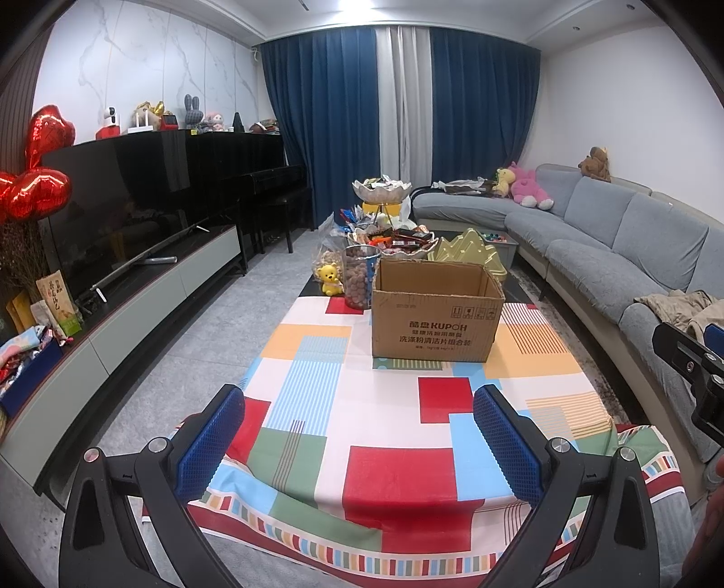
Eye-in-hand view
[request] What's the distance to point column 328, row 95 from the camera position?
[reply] 221.7 cm
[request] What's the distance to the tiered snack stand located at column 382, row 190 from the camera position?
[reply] 78.8 cm
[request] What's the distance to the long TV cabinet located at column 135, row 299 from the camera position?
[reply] 93.1 cm
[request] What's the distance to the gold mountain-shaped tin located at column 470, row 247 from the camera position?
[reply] 64.8 cm
